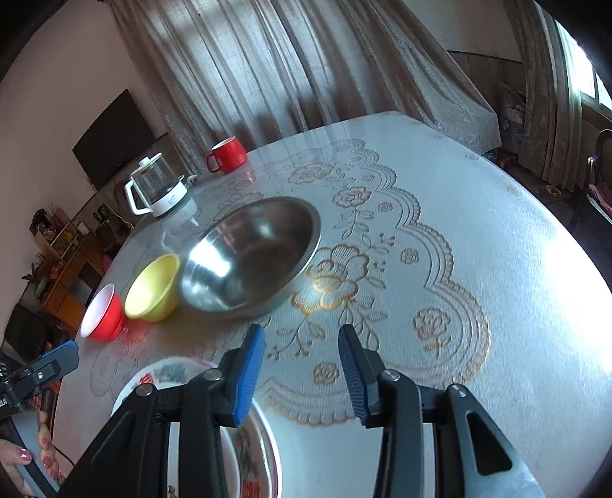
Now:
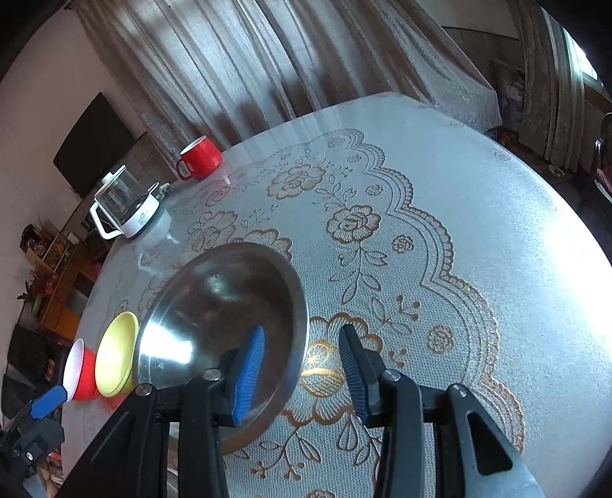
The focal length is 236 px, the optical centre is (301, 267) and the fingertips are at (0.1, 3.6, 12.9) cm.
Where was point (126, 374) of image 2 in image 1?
[158, 300]
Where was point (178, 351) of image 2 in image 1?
[219, 266]
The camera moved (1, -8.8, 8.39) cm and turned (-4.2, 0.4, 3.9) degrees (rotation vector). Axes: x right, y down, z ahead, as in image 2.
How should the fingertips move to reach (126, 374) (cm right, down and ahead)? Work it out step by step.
Same point in image 1: (158, 300)
Lens distortion: too large to triangulate
Depth by eye ≈ 17.9 cm
Right of the camera ≈ -18.6 cm
Down from the camera ≈ 11.4 cm
Offset = (right, down, depth) - fingertips = (-18.6, 11.4, 17.9) - (0.1, 3.6, 12.9) = (-18.7, 7.8, 5.0) cm
Would the fingertips close on that exact spot? no
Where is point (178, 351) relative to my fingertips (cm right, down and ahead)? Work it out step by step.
Same point in image 1: (219, 266)
Lens distortion: too large to triangulate
Depth by eye ≈ 19.7 cm
Right of the camera ≈ -12.0 cm
Down from the camera ≈ 8.2 cm
Offset = (right, down, depth) - fingertips = (-12.0, 8.2, 19.7) - (0.1, 3.6, 12.9) = (-12.1, 4.6, 6.8) cm
Would the fingertips close on that exact spot? no
